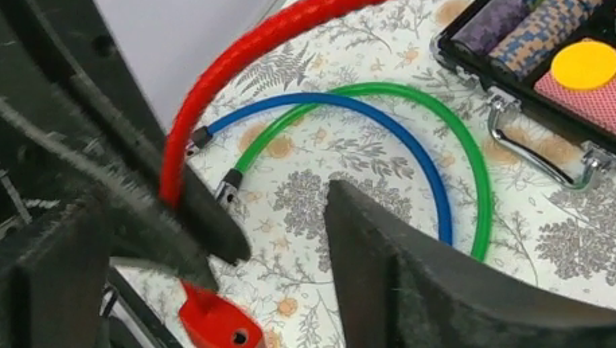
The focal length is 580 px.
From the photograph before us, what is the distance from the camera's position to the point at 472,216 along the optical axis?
1.754ft

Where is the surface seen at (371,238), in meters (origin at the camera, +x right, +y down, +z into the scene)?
(0.011, 0.011, 0.108)

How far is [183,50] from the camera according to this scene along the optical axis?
2.712ft

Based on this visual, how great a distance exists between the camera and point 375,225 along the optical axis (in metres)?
0.115

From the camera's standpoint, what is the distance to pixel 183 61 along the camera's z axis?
2.737 ft

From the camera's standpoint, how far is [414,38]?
2.173 ft

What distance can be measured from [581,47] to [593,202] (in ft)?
0.449

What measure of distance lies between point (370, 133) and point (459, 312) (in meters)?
0.556

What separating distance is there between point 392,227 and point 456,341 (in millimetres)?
45

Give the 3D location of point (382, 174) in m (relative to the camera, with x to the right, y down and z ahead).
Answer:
(0.071, -0.001, 0.596)

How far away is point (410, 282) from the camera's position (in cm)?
8.9

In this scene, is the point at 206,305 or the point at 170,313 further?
the point at 170,313

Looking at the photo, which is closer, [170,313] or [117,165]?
[117,165]

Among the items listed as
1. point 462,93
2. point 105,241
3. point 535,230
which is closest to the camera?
point 105,241

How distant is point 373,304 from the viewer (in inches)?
4.18

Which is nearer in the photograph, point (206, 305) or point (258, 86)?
point (206, 305)

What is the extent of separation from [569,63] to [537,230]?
149mm

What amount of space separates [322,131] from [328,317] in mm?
209

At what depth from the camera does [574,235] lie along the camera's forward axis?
491mm

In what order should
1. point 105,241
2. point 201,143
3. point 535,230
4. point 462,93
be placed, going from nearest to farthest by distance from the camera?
point 105,241 → point 535,230 → point 462,93 → point 201,143

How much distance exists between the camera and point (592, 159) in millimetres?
478

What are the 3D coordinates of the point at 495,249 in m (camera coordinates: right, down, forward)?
(0.151, 0.060, 0.513)

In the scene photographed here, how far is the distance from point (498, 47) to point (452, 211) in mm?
154
